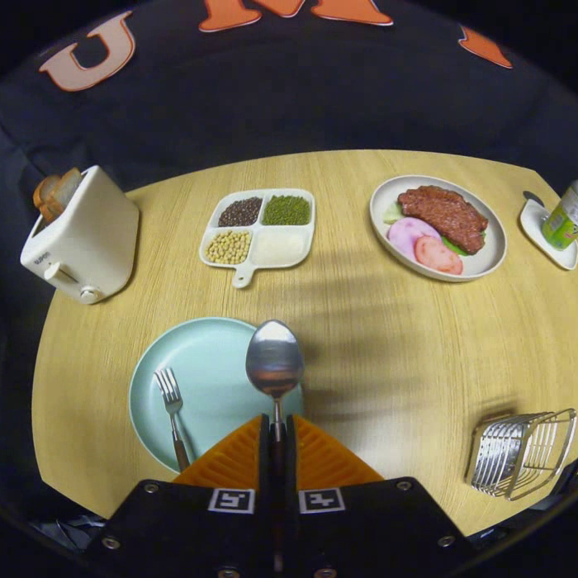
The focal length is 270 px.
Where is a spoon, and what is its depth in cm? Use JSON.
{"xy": [273, 382], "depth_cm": 14.6}
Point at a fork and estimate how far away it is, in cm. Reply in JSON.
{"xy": [167, 381], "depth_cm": 29.7}
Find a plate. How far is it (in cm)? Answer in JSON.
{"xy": [200, 348], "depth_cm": 31.1}
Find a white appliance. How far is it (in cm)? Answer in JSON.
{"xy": [78, 250], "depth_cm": 28.0}
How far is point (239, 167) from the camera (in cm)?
49.4
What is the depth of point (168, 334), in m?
0.30
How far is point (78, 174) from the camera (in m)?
0.29
